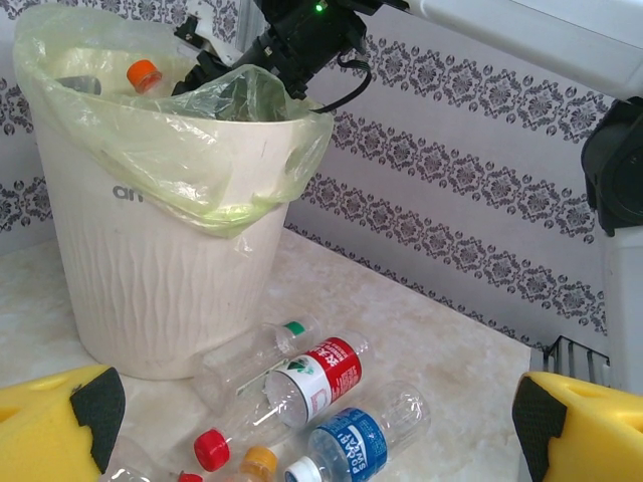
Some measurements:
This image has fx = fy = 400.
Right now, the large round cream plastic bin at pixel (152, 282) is 297 millimetres from the gripper tips.
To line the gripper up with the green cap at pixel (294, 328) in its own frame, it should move 27 millimetres to the left and 231 millimetres down.
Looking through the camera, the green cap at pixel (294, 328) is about 481 millimetres away.
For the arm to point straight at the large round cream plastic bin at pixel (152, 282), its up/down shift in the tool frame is 113 millimetres down.
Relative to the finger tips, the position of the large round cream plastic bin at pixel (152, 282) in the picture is higher.
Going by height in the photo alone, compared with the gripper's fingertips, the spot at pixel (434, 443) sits lower.
